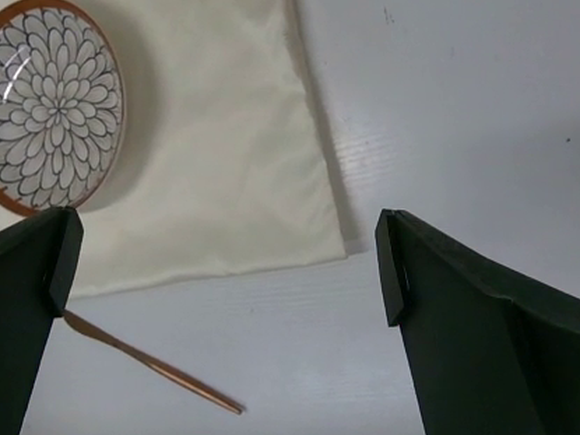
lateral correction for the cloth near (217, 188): left
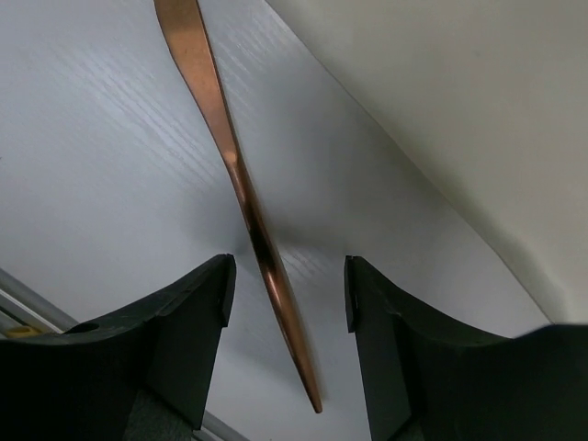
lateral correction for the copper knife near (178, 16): left
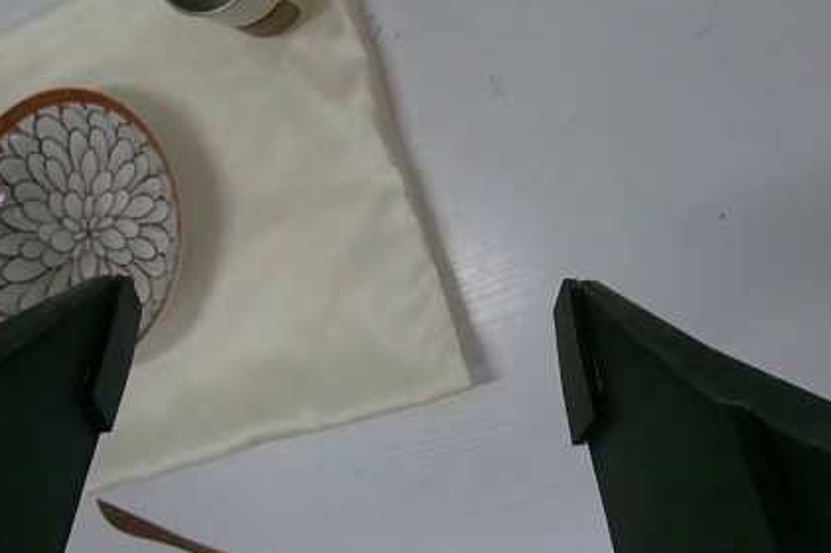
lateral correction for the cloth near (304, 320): left
